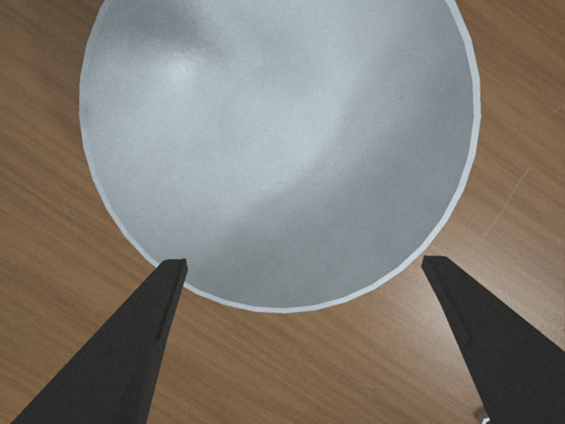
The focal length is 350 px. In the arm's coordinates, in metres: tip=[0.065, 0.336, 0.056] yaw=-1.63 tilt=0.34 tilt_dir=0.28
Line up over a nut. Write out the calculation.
Nut: at (483, 418)
Where the gripper would land: (311, 199)
Offset right in the image ≈ 0.127 m
Offset up in the image ≈ -0.160 m
Image right, in the arm's axes = (cos(yaw), sin(yaw)) = (cos(-1.63), sin(-1.63)) = (-0.059, -0.998)
Image up, in the arm's axes = (-sin(yaw), cos(yaw)) = (0.998, -0.059)
Move = offset right × image right + offset up × image up = 0.127 × (-0.059, -0.998) + (-0.160) × (0.998, -0.059) = (-0.167, -0.117) m
Target = tip + move = (0.065, 0.336) + (-0.167, -0.117) = (-0.102, 0.219) m
Length of the move = √((-0.167)² + (-0.117)²) = 0.204 m
Already lined up (within 0.02 m)? 0.204 ≥ 0.02, so no
